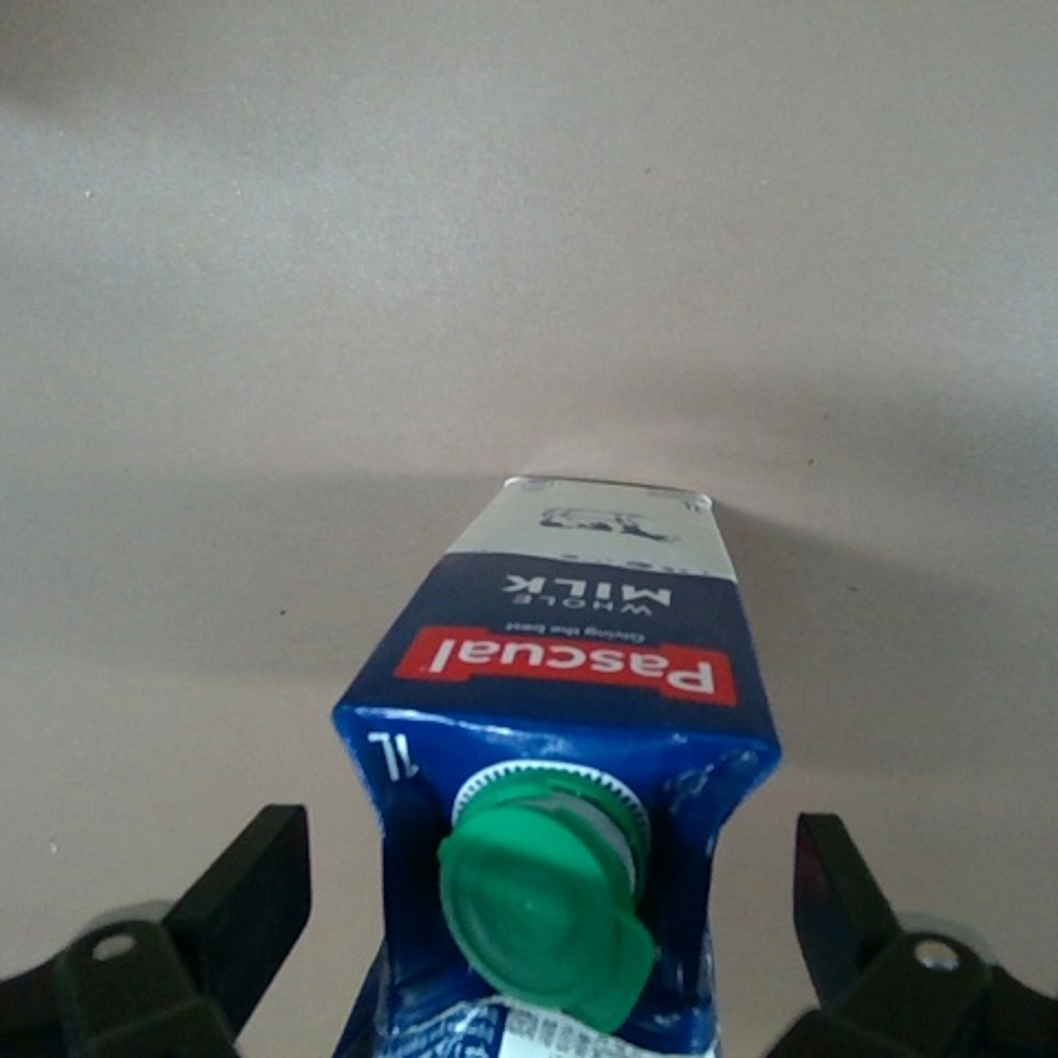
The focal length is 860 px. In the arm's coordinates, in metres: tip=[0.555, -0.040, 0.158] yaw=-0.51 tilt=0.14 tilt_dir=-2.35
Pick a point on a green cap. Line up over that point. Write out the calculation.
Green cap: pixel (543, 854)
Spot straight below the gripper: (552, 861)
Gap right in the image: about 0.003 m
Gap up in the image: about 0.027 m
Image right, in the arm's axes = (cos(yaw), sin(yaw)) = (cos(-0.51), sin(-0.51)) = (0.873, -0.488)
Image up, in the arm's axes = (-sin(yaw), cos(yaw)) = (0.488, 0.873)
Move = gap right * image right + gap up * image up = 0.003 * (0.873, -0.488) + 0.027 * (0.488, 0.873) = (0.016, 0.022) m
Goal = tip + move = (0.555, -0.040) + (0.016, 0.022) = (0.571, -0.018) m
Length of the move = sqrt(0.016^2 + 0.022^2) = 0.027 m
Lined up before the move (within 0.02 m)? 0.027 >= 0.02, so no
